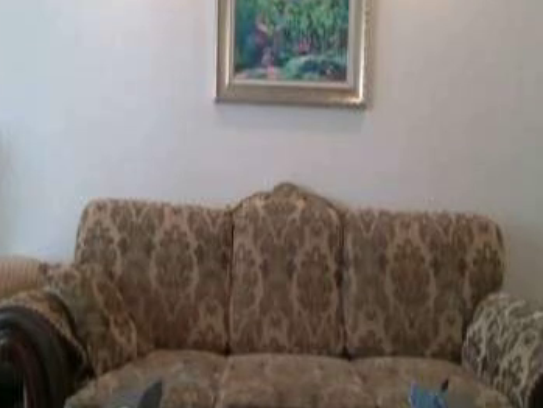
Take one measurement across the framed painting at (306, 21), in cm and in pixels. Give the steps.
True size ≈ 79.4 cm
Edges: (218, 18), (368, 24)
Size in pixels = √((368 − 218)² + (24 − 18)²) = 150 px
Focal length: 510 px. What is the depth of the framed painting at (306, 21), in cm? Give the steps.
Distance from the camera = focal length × true size ÷ size in pixels = 510 × 79.4 ÷ 150 = 270.0 cm
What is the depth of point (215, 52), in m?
2.72
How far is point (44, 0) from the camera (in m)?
2.73
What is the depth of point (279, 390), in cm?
182.2
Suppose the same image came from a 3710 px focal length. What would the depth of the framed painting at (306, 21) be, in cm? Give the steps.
Distance from the camera = focal length × true size ÷ size in pixels = 3710 × 79.4 ÷ 150 = 1963.8 cm
